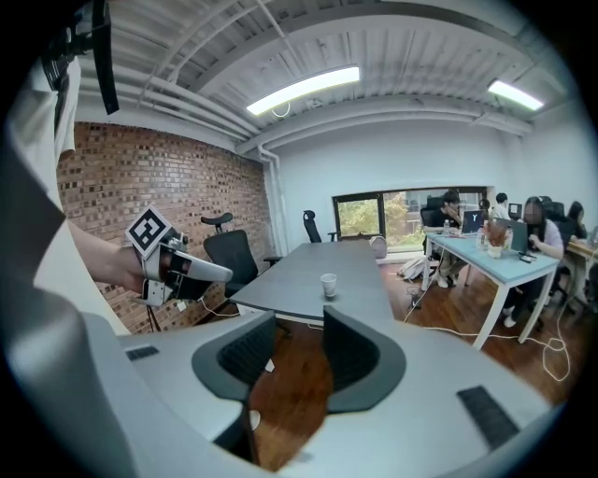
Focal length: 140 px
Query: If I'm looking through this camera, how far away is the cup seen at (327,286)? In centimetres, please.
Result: 61.0 cm
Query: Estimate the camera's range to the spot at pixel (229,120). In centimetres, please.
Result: 148.5 cm
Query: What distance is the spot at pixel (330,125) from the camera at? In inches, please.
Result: 70.1 in
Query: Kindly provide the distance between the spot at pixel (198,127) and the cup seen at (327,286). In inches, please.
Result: 93.2 in
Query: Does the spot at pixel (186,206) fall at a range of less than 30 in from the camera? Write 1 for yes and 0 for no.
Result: 0
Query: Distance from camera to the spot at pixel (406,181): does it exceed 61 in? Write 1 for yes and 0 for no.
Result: 1
